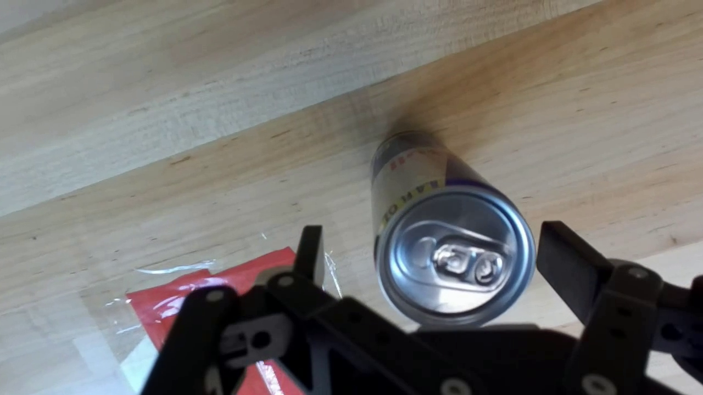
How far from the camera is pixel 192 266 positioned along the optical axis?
0.926ft

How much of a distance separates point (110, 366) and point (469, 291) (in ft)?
0.965

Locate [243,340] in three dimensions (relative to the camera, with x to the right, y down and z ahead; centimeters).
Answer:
(-3.1, 4.0, 11.3)

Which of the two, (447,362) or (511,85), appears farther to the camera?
(511,85)

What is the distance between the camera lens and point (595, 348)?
8.1 cm

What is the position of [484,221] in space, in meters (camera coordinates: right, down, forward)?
(0.045, 0.008, 0.141)

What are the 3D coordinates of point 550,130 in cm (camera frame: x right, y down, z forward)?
(12.2, -4.3, 25.1)

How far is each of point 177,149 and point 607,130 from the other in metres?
0.271

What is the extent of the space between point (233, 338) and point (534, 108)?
0.724ft

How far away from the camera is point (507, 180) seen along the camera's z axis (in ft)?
0.854

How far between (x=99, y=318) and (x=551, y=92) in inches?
13.61

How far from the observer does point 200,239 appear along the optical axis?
0.908 ft

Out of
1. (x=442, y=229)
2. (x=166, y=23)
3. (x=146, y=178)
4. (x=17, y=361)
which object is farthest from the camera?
(x=17, y=361)

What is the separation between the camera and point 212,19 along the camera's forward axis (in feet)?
0.782

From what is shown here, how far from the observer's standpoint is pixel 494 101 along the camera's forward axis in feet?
0.811

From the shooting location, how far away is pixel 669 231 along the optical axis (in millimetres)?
267

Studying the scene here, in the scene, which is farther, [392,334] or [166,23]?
[166,23]

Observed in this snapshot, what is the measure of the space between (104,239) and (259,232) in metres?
0.108

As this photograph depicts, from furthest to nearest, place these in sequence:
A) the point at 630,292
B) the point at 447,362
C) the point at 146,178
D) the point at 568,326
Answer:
the point at 568,326 → the point at 146,178 → the point at 630,292 → the point at 447,362

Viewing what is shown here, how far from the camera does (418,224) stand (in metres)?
0.142

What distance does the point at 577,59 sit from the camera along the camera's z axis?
0.239 metres

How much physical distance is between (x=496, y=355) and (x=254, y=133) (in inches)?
8.13

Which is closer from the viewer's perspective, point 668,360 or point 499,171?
point 499,171
